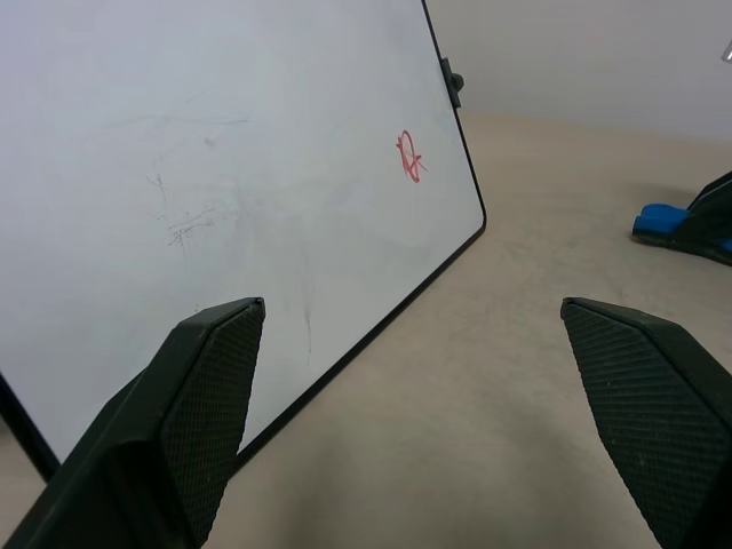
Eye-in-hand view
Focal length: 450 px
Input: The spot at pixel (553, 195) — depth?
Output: Roughly 14.5in.
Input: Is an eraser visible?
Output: Yes.
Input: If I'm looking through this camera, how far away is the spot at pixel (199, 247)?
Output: Roughly 6.0in.
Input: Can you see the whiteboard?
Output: Yes.
